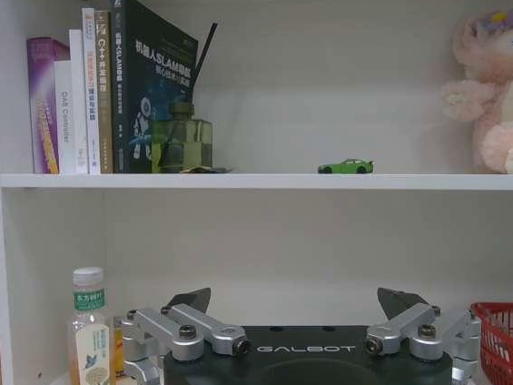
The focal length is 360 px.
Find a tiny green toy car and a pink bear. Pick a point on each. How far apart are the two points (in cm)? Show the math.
Tiny green toy car: pixel (350, 166), depth ≈ 52.6 cm
Pink bear: pixel (512, 53), depth ≈ 53.2 cm
Gap across the image ≈ 29.9 cm
Depth gap = 53.2 - 52.6 = 0.6 cm
Distance = sqrt(gap across the image^2 + depth gap^2) = sqrt(29.9^2 + 0.6^2) = 29.9 cm
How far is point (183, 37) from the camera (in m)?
0.639
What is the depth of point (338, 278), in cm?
69.3
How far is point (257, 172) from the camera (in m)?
0.690
